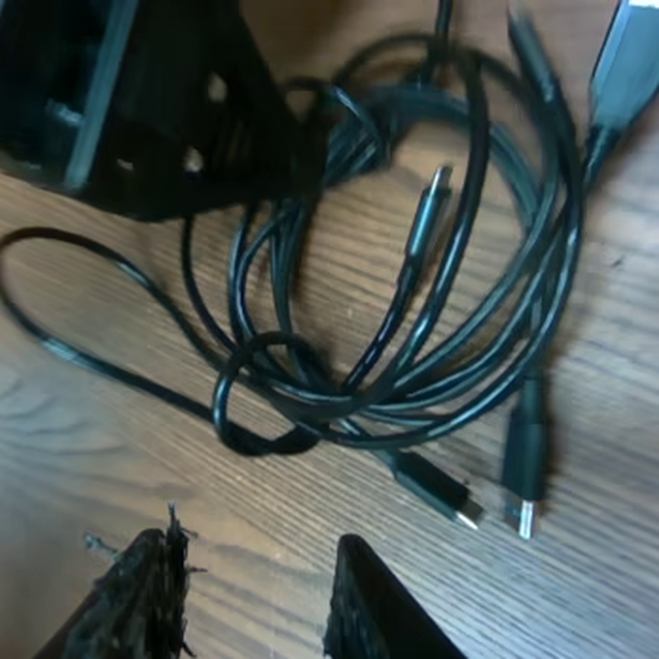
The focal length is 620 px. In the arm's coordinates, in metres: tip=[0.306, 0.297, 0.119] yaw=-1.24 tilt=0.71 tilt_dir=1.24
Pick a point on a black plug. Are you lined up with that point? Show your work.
Black plug: at (527, 444)
Going straight down, the gripper lands at: (488, 438)
Offset right in the picture ~ 0.013 m
Offset up in the picture ~ 0.001 m
Picture right, in the arm's axes = (cos(yaw), sin(yaw)) = (cos(-1.24), sin(-1.24)) = (0.325, -0.946)
Picture up, in the arm's axes = (-sin(yaw), cos(yaw)) = (0.946, 0.325)
Move = offset right * picture right + offset up * picture up = 0.013 * (0.325, -0.946) + 0.001 * (0.946, 0.325) = (0.005, -0.012) m
Goal = tip + move = (0.306, 0.297) + (0.005, -0.012) = (0.311, 0.285) m
Length of the move = sqrt(0.005**2 + (-0.012)**2) = 0.013 m
Lined up (within 0.02 m)? 0.013 < 0.02, so yes
